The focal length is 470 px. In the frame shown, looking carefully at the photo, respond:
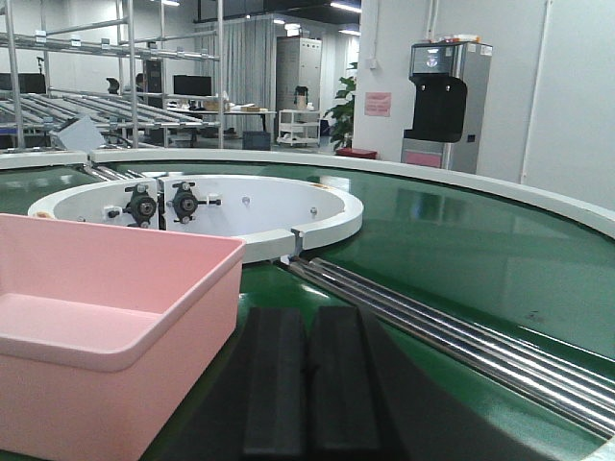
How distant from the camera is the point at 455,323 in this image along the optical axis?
1.846 ft

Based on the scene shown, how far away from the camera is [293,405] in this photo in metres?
0.078

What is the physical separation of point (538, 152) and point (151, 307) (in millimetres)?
3009

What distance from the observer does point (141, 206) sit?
3.524 feet

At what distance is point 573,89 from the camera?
2.841 meters

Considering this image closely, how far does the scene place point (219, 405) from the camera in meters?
0.078

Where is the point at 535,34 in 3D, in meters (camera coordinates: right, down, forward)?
(1.404, -1.109, 2.934)

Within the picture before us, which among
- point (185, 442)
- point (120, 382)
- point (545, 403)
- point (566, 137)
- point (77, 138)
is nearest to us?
point (185, 442)

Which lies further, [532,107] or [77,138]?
[532,107]

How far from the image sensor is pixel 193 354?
41.0cm

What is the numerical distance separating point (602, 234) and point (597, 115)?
2220mm

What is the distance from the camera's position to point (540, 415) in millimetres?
410

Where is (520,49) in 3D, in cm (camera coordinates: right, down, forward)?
(134.2, -103.9, 300.6)

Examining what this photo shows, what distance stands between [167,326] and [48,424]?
99 millimetres

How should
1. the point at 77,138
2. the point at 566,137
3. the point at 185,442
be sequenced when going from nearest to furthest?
the point at 185,442 < the point at 77,138 < the point at 566,137

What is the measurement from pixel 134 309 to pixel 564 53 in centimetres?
306.7

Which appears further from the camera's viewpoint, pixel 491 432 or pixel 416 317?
pixel 416 317

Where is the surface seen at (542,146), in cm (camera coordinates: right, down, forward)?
(147.7, -42.8, 299.7)

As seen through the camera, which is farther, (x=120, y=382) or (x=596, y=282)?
(x=596, y=282)

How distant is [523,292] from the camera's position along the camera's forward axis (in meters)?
0.656

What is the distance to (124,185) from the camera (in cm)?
105.5

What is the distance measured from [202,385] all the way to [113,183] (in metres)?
0.726
